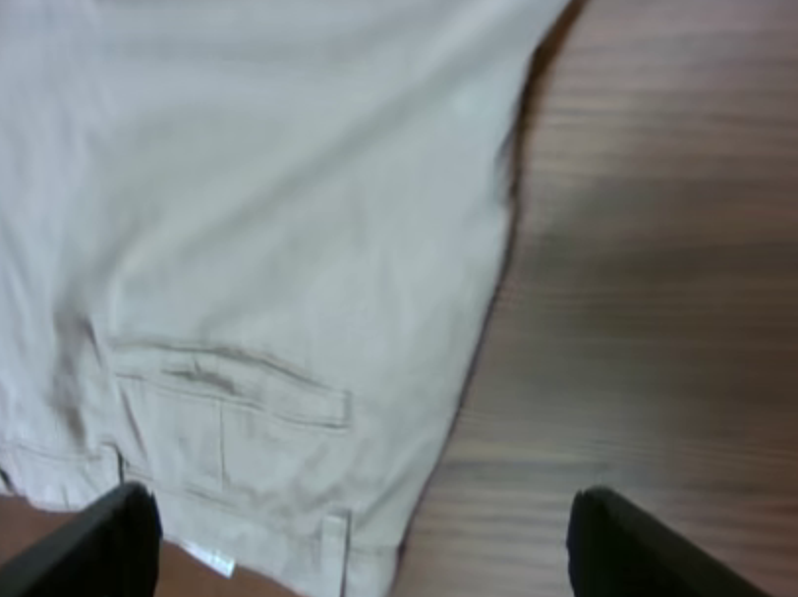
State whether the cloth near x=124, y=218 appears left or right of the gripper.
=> Left.
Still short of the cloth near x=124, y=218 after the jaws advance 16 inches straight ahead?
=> No.
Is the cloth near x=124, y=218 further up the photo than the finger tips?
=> Yes.
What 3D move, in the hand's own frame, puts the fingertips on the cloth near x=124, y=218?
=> Left by 4.5 inches / down by 1.0 inches / forward by 8.6 inches.
